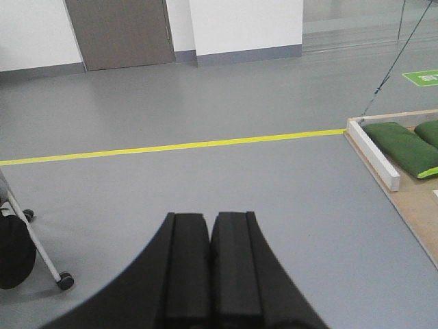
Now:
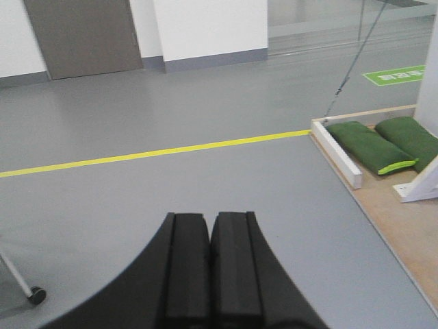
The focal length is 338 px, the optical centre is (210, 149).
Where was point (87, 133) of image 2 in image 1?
[119, 124]
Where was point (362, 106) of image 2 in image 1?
[401, 107]
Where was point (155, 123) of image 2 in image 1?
[185, 116]
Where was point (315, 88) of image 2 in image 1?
[351, 87]
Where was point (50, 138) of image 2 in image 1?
[84, 127]
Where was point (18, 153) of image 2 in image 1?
[53, 141]
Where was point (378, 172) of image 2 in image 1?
[418, 175]
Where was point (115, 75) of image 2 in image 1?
[147, 68]
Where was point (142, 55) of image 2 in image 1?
[175, 49]
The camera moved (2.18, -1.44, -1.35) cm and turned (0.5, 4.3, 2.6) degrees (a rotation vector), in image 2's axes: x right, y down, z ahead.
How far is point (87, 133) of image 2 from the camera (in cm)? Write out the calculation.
Match in image 1: (119, 124)
Lens distortion: small
With the camera's turn undone = (119, 124) rotated by (-0.5, -4.3, -2.6) degrees = (90, 131)
Shift in x = 90 − 87 = 3 px, too small to triangulate
Depth ≈ 226.8 cm
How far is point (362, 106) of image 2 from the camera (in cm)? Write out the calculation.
Match in image 1: (401, 107)
Lens distortion: small
With the camera's turn undone = (401, 107) rotated by (-0.5, -4.3, -2.6) degrees = (367, 104)
Shift in x = 367 − 362 = 5 px, too small to triangulate
Depth ≈ 214.0 cm
